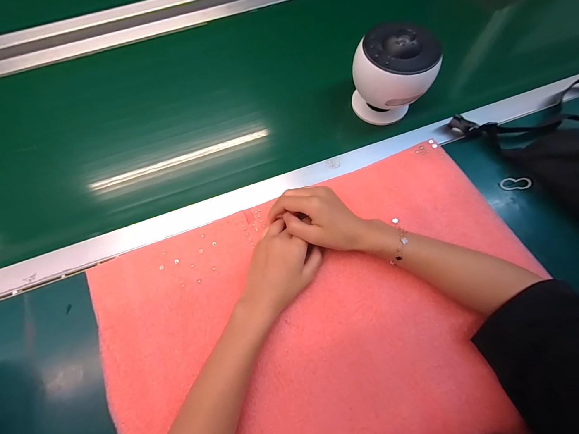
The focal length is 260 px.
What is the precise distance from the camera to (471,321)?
0.993ft

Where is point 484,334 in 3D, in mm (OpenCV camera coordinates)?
(206, 124, 271)

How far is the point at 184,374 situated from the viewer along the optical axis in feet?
0.954

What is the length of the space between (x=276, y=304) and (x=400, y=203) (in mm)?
218

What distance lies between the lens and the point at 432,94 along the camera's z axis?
44.15 inches

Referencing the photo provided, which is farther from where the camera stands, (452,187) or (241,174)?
(241,174)

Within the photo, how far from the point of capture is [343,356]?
11.45 inches

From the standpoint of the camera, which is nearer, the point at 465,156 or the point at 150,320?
the point at 150,320

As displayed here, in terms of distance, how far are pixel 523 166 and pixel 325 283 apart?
34.0 cm

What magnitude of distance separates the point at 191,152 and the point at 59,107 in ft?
2.534

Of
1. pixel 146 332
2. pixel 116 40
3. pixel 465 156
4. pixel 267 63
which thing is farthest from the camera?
pixel 267 63

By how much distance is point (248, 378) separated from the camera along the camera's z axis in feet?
0.946

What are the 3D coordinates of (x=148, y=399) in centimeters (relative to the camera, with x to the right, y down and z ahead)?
(-15.4, 20.0, 28.0)

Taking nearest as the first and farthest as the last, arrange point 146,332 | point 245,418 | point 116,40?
point 245,418, point 146,332, point 116,40

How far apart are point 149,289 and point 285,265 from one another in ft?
0.588

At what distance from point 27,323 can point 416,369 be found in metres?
0.476

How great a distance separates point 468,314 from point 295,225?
0.233 meters

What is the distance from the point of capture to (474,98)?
3.299ft

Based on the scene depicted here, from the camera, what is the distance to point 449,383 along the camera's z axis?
0.278m

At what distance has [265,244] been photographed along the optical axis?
1.012 ft

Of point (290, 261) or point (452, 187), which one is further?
point (452, 187)

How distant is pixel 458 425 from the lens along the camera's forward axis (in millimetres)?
265

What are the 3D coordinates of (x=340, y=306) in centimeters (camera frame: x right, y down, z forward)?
(6.2, 10.9, 31.2)
